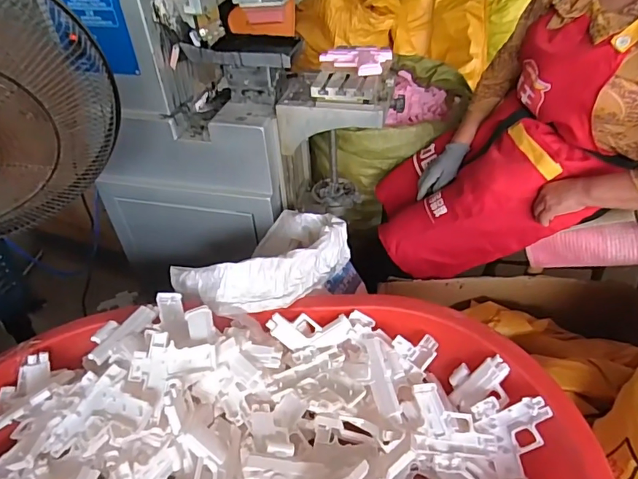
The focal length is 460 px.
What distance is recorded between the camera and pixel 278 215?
109.5cm

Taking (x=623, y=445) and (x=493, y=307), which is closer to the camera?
(x=623, y=445)

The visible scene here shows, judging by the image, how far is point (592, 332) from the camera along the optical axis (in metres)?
1.086

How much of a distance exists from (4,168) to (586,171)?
0.970 metres

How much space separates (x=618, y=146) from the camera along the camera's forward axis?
0.847m

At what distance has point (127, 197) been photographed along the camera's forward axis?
1140 millimetres

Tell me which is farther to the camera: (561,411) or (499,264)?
(499,264)

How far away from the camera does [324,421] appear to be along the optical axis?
2.315ft

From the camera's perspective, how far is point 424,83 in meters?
1.458

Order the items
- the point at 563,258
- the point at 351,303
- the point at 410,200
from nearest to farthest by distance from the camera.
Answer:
the point at 351,303
the point at 563,258
the point at 410,200

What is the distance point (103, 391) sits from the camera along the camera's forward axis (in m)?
0.718

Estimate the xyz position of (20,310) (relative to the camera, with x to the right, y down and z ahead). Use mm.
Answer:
(-625, 149, 969)

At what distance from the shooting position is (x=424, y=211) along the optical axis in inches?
41.26

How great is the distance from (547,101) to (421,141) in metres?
0.379

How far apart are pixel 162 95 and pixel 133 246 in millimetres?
459

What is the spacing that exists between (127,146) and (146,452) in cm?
65.6

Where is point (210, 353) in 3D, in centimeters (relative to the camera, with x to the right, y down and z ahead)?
(-17.6, 18.5, 75.0)

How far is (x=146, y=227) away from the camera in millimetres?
1204

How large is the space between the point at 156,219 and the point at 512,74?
0.901 metres

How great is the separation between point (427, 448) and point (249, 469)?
0.871 ft

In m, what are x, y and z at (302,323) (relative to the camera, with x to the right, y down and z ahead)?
(-0.029, 0.151, 0.835)

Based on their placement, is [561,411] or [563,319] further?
[563,319]

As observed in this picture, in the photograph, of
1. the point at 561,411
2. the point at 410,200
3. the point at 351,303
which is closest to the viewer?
the point at 561,411
